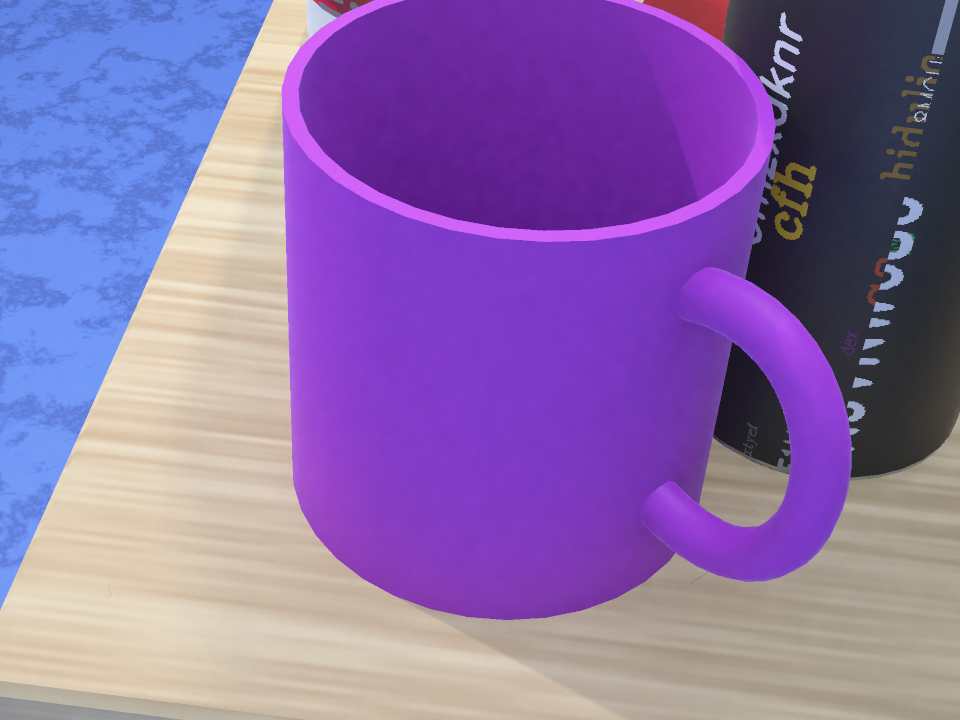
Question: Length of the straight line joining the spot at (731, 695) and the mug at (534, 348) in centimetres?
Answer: 8.3

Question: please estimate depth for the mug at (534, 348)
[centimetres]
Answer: 26.6

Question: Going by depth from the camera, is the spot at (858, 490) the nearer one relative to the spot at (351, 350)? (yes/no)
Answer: No.

